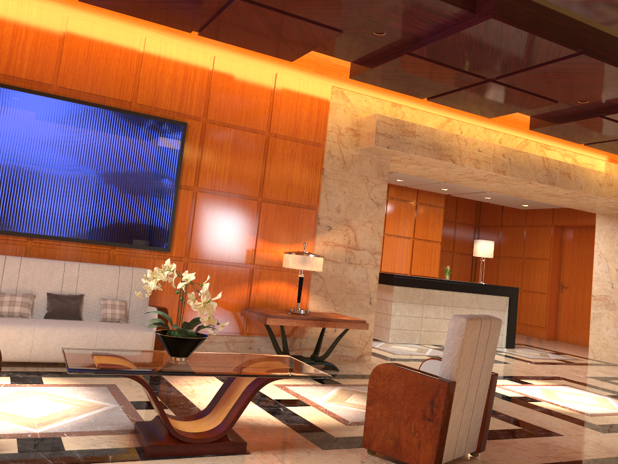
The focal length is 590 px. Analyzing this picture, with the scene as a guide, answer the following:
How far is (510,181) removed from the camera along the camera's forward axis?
8.93m

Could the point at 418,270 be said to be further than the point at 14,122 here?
Yes

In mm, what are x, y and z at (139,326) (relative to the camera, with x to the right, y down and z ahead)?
(-1655, 918, 5817)

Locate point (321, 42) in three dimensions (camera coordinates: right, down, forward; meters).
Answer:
(0.12, -1.82, 5.56)

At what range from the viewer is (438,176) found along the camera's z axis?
920cm

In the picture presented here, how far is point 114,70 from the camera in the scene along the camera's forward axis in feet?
20.4

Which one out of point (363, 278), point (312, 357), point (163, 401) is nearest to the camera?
point (163, 401)

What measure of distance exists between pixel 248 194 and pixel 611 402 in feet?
15.6

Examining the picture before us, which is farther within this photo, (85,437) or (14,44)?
(14,44)

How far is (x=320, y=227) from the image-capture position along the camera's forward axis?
7475mm

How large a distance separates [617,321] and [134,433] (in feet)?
32.1

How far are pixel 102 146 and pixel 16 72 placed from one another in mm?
1071

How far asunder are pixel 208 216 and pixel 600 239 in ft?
26.8

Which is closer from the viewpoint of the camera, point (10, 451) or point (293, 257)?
point (10, 451)

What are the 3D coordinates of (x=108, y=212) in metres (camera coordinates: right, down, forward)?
(-2.09, -0.20, 6.17)

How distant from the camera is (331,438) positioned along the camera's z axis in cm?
415

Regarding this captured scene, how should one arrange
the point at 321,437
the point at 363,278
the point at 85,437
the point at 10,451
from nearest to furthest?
the point at 10,451 → the point at 85,437 → the point at 321,437 → the point at 363,278

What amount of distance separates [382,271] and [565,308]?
465 cm

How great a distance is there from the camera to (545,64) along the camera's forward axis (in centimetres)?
553

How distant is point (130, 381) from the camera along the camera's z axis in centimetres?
517

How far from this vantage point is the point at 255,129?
7.01 m

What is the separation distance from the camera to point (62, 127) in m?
5.95

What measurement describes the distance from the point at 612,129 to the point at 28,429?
7185 millimetres
